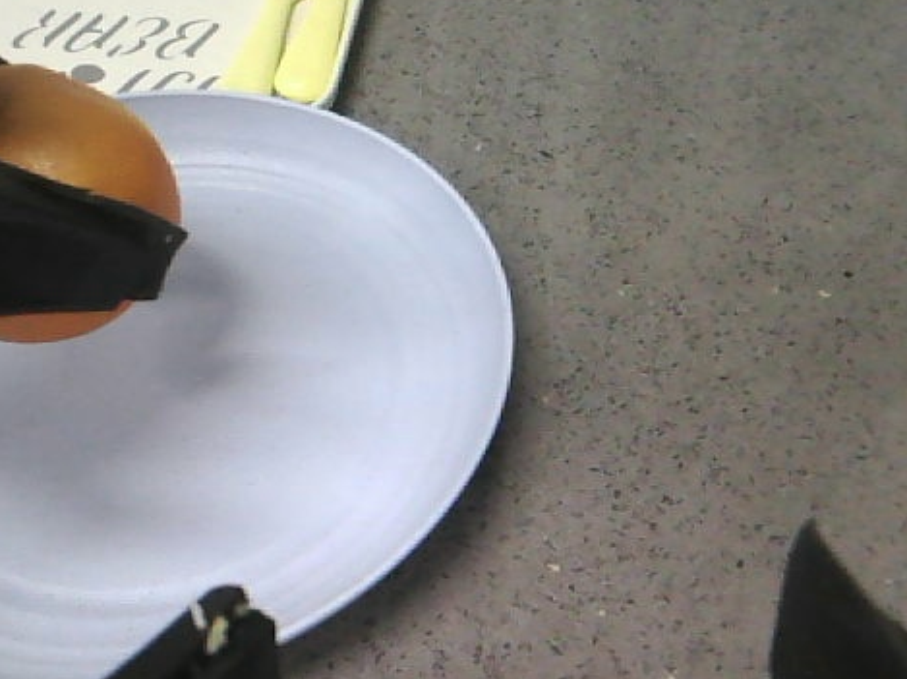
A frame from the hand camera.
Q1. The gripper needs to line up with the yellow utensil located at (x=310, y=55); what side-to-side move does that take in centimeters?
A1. left: 8.5

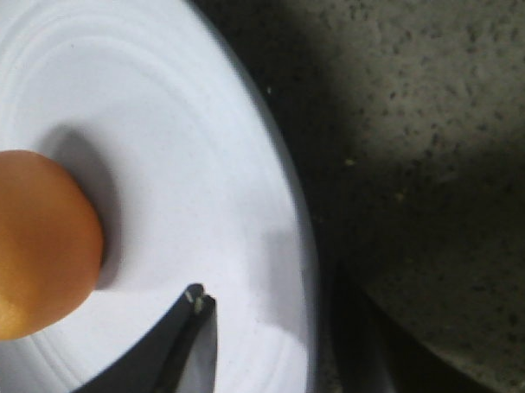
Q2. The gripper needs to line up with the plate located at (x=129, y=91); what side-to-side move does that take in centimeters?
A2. left: 5.1

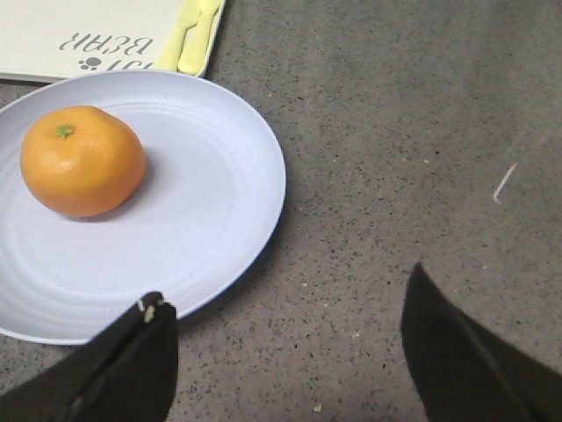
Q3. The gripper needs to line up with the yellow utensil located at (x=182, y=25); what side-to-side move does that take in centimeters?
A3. left: 10.1

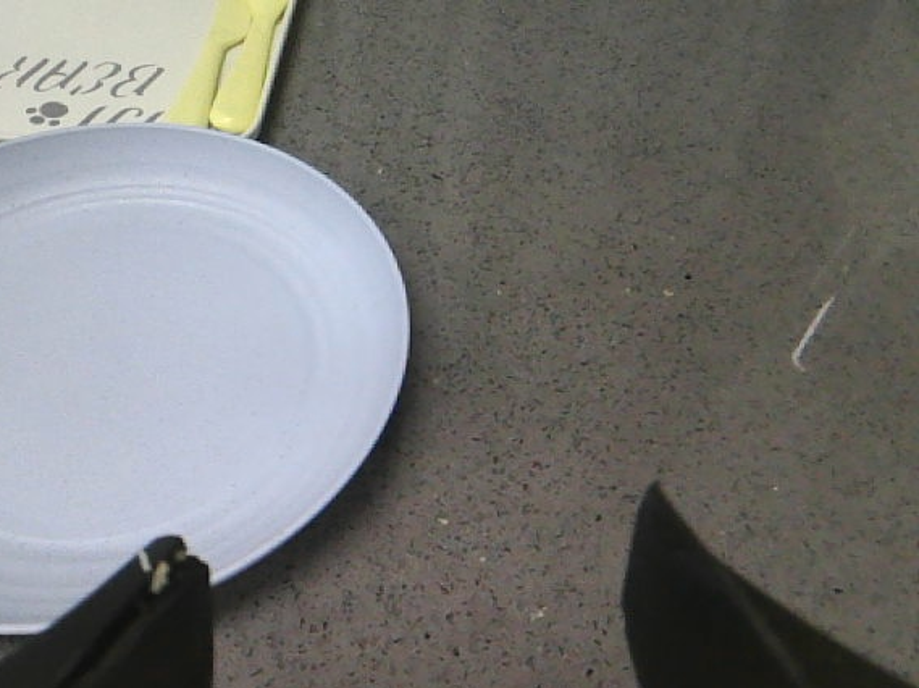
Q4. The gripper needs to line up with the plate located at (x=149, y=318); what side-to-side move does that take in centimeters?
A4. left: 10.4

